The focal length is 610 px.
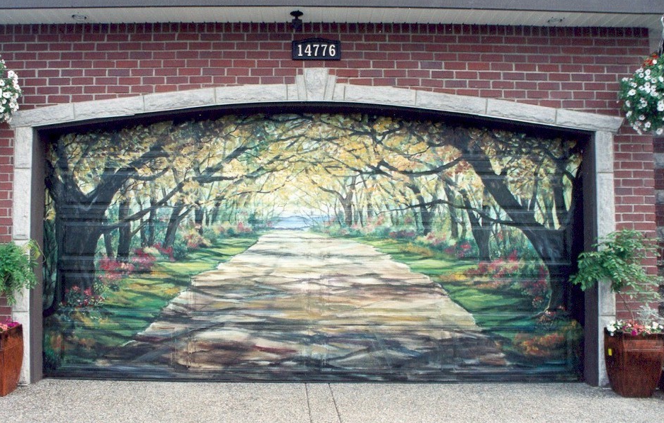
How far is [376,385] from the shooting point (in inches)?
228

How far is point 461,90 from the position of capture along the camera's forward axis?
19.3 ft

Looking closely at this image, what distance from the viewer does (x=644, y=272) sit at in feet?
18.7

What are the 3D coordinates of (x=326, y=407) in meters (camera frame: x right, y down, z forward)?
(-0.04, 1.62, 5.07)

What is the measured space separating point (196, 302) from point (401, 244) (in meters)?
2.10

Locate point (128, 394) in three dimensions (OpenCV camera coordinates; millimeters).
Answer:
(-1795, 1611, 5375)

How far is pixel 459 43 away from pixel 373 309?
8.89ft

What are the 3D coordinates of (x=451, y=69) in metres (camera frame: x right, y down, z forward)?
(1.14, -1.35, 5.91)

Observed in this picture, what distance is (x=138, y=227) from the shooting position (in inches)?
239

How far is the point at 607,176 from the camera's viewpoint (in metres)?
5.85

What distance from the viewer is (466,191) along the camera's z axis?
6147 millimetres

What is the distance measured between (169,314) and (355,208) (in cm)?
212

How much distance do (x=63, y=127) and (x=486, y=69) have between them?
411cm

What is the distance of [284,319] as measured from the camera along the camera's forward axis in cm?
604

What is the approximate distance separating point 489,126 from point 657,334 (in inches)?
94.6

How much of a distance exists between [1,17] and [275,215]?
3122 millimetres

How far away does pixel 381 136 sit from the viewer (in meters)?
6.14

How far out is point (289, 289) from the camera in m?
6.07
